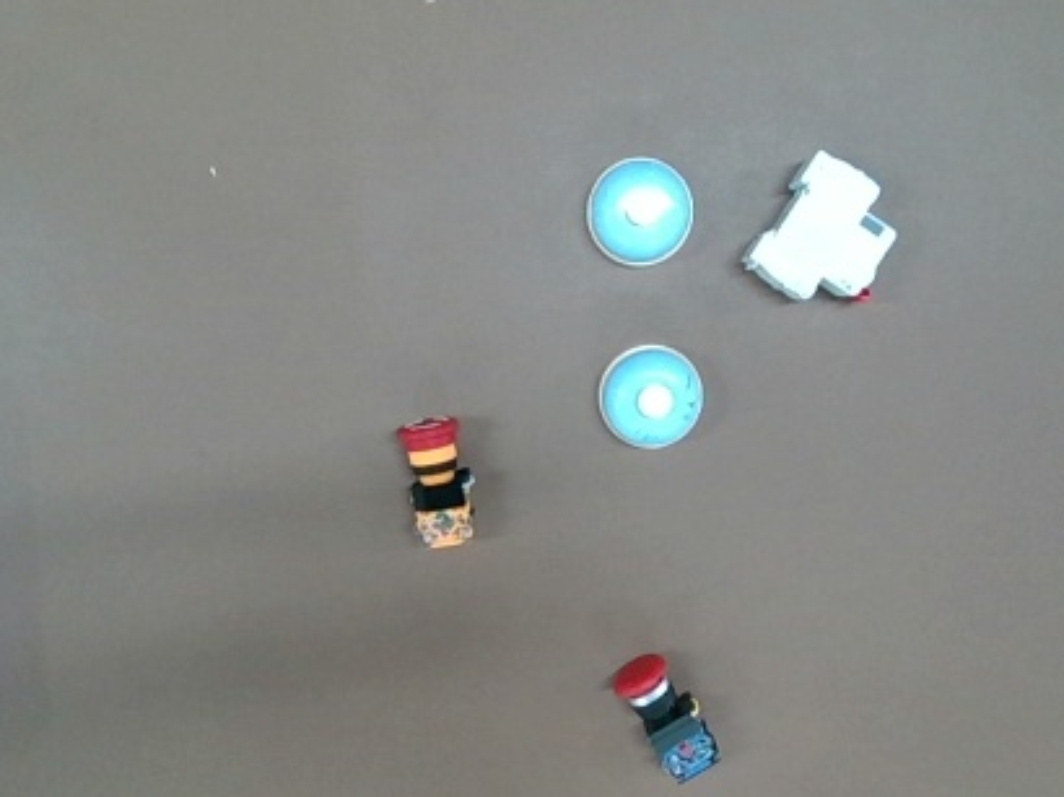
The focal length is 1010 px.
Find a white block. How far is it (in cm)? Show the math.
Pixel: (821, 229)
Edges: (790, 297), (868, 177)
Apparent size = √((868 − 790)² + (297 − 177)²) = 143 px
Real size ≈ 8.1 cm
Distance from the camera = focal length × real size / apparent size = 1010 × 8.1 / 143 = 57.2 cm
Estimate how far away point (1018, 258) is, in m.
0.62
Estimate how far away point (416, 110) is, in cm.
60.5
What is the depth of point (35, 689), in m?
0.66
